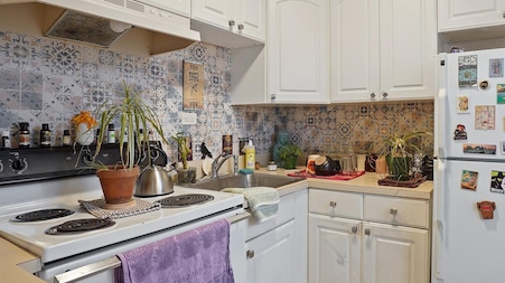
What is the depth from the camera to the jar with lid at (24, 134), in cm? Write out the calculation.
Opposite edges: (23, 121), (24, 148)
Actual span parallel to the image plane ≈ 10.2 cm
Span in pixels = √((24 - 23)² + (148 - 121)²) = 27 px
Focal length ≈ 340 px
Depth = focal length · actual span / span in pixels = 340 · 10.2 / 27 = 128.4 cm
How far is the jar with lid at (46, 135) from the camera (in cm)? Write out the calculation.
Opposite edges: (45, 123), (45, 147)
Actual span parallel to the image plane ≈ 9.7 cm
Span in pixels = 147 - 123 = 24 px
Depth = focal length · actual span / span in pixels = 340 · 9.7 / 24 = 137.4 cm
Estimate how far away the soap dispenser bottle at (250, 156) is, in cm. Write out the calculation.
Opposite edges: (249, 138), (249, 169)
Actual span parallel to the image plane ≈ 21.0 cm
Span in pixels = 169 - 138 = 31 px
Depth = focal length · actual span / span in pixels = 340 · 21.0 / 31 = 230.3 cm
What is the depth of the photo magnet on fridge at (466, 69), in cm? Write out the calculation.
Opposite edges: (467, 54), (467, 87)
Actual span parallel to the image plane ≈ 15.1 cm
Span in pixels = 87 - 54 = 33 px
Depth = focal length · actual span / span in pixels = 340 · 15.1 / 33 = 155.6 cm
